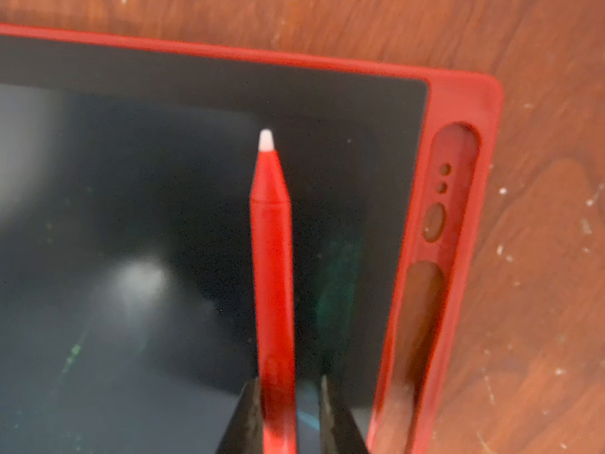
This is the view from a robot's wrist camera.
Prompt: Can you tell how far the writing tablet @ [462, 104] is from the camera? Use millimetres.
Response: 76 millimetres.

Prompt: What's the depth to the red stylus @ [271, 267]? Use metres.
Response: The depth is 0.080 metres.

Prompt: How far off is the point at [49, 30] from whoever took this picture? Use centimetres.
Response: Depth: 7.4 centimetres.

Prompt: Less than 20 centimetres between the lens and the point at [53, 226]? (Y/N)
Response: Y

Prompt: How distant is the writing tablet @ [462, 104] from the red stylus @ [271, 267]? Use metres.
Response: approx 0.051 metres

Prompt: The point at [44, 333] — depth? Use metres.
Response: 0.099 metres, roughly.

